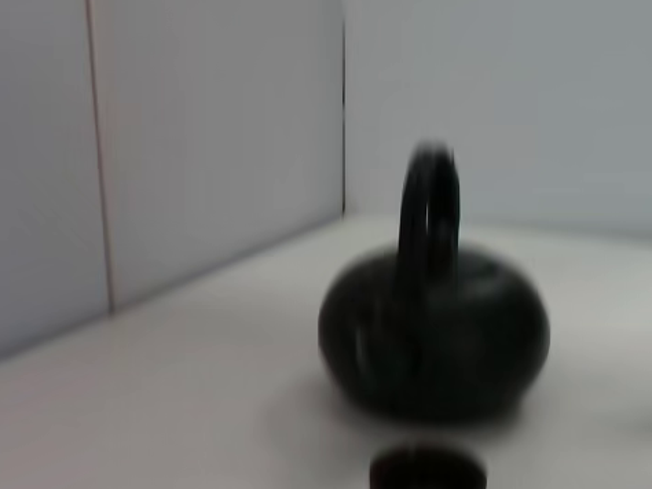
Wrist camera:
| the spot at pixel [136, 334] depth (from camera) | 24.1 inches |
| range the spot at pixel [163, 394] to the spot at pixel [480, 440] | 7.6 inches |
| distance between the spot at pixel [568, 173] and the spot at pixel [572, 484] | 20.8 inches |
